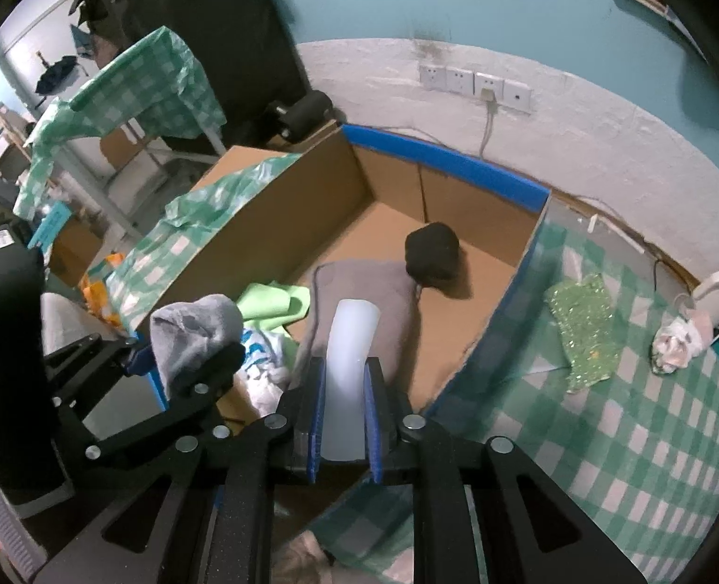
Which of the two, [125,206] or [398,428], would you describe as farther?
[125,206]

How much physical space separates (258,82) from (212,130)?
1.100 feet

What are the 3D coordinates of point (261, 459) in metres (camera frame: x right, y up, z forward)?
(-0.024, -0.041, 0.060)

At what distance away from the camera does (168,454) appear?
0.180 ft

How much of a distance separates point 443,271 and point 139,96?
73.9 centimetres

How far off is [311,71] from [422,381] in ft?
3.730

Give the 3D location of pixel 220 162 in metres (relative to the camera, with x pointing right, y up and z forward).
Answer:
(-0.272, 0.258, 0.484)

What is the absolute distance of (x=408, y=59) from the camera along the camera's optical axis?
0.645 meters

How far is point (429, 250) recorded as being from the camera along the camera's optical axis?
243 mm

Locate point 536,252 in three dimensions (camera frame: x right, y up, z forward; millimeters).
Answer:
(192, 43, 269)

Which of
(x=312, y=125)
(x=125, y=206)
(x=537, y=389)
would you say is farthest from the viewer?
(x=125, y=206)

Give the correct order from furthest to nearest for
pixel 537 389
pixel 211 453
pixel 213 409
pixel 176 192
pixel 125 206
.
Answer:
pixel 125 206, pixel 176 192, pixel 537 389, pixel 213 409, pixel 211 453

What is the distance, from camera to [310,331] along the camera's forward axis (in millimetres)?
258

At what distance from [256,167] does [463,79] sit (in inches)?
24.86

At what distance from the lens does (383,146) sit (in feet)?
0.859

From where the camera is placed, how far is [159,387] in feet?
0.565

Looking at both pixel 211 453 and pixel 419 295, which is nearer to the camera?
pixel 211 453

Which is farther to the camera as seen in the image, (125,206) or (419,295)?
(125,206)

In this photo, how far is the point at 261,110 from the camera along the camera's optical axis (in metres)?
0.857

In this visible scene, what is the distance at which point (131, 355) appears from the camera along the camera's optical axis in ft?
0.386

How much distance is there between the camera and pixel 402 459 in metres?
0.067

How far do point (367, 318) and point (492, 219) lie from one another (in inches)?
6.92

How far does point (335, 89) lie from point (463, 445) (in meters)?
1.164
